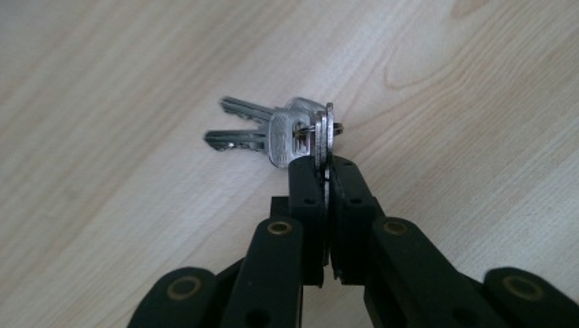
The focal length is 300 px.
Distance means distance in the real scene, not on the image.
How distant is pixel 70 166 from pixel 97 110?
3.1 cm

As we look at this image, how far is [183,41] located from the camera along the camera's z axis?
14.2cm

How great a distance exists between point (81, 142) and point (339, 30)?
0.136 m

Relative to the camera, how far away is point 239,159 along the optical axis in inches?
5.41

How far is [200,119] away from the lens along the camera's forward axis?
5.50 inches

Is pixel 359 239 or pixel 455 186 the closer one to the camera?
pixel 359 239

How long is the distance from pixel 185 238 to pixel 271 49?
0.097 m

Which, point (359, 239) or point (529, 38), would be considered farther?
point (529, 38)

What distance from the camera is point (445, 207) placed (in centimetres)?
12.8

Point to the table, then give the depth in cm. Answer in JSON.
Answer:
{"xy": [135, 67], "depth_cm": 14.4}

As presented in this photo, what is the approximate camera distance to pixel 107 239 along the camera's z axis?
14.2 cm

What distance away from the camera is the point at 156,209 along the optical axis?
0.460 feet

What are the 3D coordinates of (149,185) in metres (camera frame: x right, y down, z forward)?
(-0.067, 0.010, 0.141)

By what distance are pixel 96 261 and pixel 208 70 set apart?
0.107 metres

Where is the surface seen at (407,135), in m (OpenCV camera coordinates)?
(0.052, -0.012, 0.131)

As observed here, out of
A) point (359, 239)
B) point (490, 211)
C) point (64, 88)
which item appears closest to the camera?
point (359, 239)

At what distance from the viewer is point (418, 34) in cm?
13.2

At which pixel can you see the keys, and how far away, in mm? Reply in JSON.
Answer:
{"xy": [273, 129], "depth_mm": 108}

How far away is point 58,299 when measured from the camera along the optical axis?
0.143 meters
